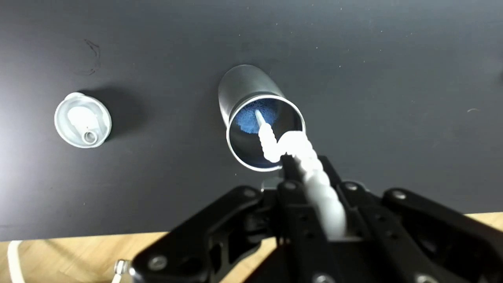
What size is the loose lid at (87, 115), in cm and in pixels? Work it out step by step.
Real size ≈ 9.3 cm
Opposite edges: (66, 142), (99, 101)
Size in pixels = sqrt((99 - 66)^2 + (142 - 101)^2) = 53 px
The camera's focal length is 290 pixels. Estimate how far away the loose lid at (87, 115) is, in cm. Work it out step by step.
Depth = focal length * real size / size in pixels = 290 * 9.3 / 53 = 50.9 cm
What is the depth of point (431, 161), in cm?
63.5
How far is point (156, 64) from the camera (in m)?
0.49
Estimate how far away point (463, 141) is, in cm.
62.6
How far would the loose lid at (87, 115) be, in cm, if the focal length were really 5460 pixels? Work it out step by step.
Depth = focal length * real size / size in pixels = 5460 * 9.3 / 53 = 958.1 cm
